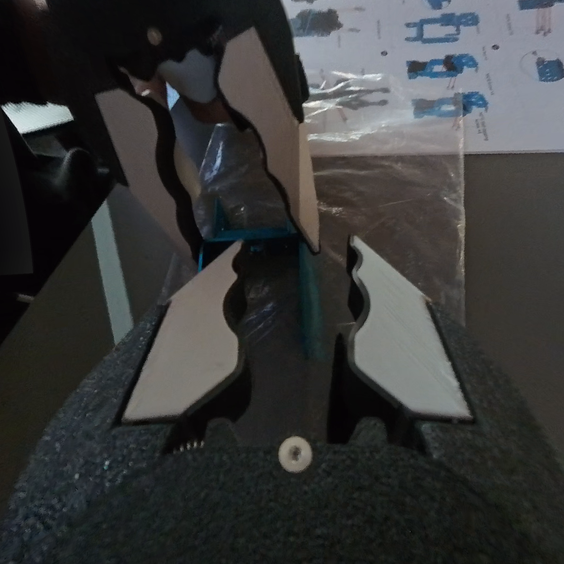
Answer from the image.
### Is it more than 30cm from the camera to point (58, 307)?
No

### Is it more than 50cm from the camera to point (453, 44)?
No

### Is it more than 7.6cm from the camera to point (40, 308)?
Yes

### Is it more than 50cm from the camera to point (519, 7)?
No

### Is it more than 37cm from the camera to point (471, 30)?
No

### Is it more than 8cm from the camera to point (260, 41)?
Yes

